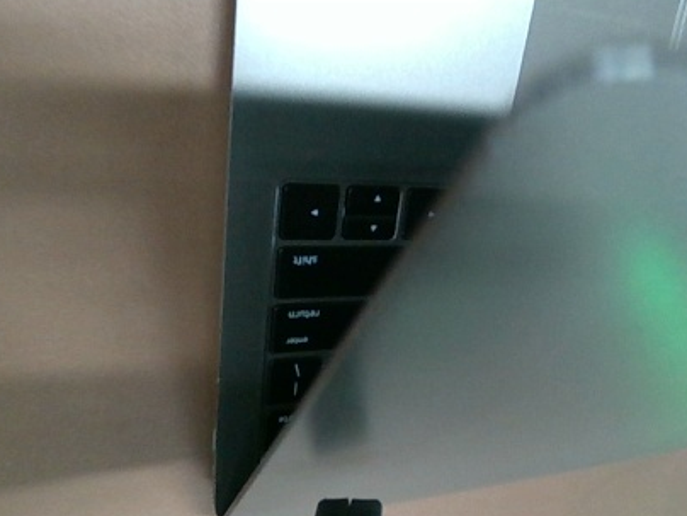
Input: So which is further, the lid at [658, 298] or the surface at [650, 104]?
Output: lid at [658, 298]
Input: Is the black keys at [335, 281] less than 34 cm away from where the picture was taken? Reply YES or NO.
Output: YES.
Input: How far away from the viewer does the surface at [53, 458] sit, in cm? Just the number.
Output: 19.8
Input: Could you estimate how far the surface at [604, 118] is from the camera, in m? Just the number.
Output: 0.208
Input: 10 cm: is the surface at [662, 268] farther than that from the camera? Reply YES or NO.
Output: YES.
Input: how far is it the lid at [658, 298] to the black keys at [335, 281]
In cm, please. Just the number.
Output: 13.2
